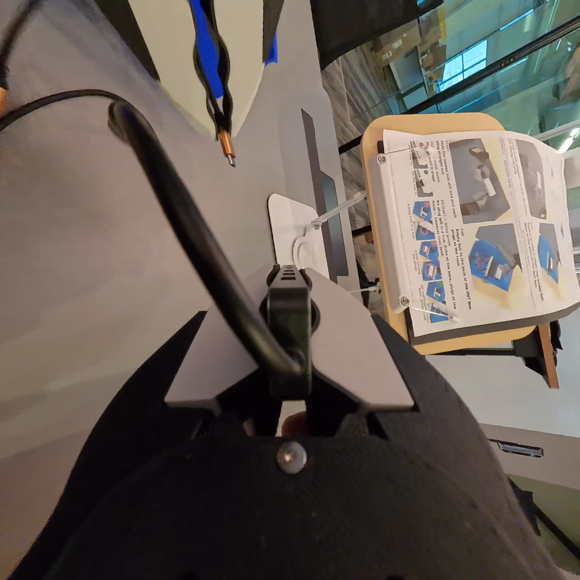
[request] How far away from the viewer does the instruction sheet @ <470, 235> sit? Roughly is fine.
[reply] Its depth is about 35 centimetres.
[request] Between the point at <196, 6> and the point at <166, 85>, how far is it? Roughly is fine.
[reply] Looks like 19 centimetres.
[request] Give the depth of the slim black hub @ <287, 314> relative to the camera. Roughly is fine.
[reply] The slim black hub @ <287, 314> sits about 6 centimetres away.
[request] Compute the norm of the vector from the slim black hub @ <287, 314> to the instruction sheet @ <470, 235>. Roughly is fine.
[reply] Close to 40 centimetres.
[request] What distance is the point at <395, 292> from the camera at? Roughly is fine.
[reply] Approximately 32 centimetres.
[request] Straight-line distance, the point at <164, 340> to the point at <443, 468>? Roughly is fine.
[reply] My estimate is 25 centimetres.
[request] depth from camera for the point at <443, 468>
Roughly is fine.
[reply] I'd say 5 centimetres.
[request] Which of the point at <166, 85> and the point at <164, 340> is at the front, depth-wise?
[reply] That would be the point at <166, 85>.
